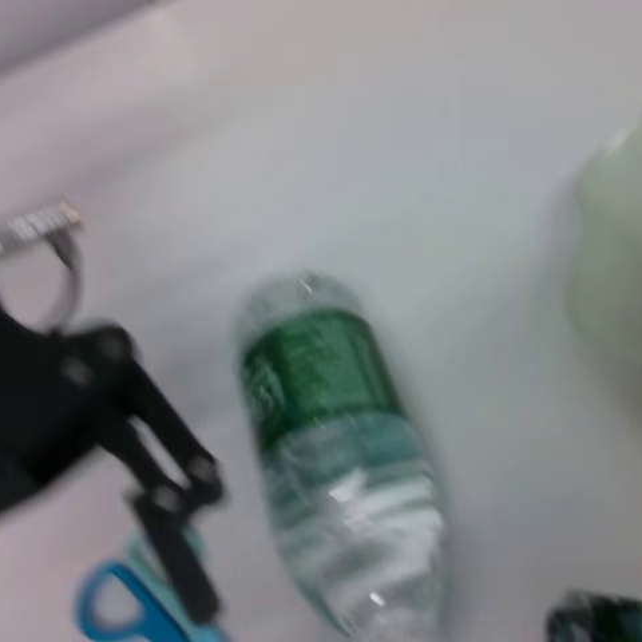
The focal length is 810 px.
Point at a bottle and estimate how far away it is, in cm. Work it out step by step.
Location: (343, 467)
Endpoints: (263, 480), (426, 446)
Size in pixels = sqrt((426 - 263)^2 + (480 - 446)^2) = 167 px
Actual size ≈ 6.0 cm
Distance = focal length * actual size / size in pixels = 810 * 6.0 / 167 = 29.1 cm
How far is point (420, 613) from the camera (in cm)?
25.5
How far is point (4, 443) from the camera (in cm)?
19.9
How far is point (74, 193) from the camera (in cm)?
49.6
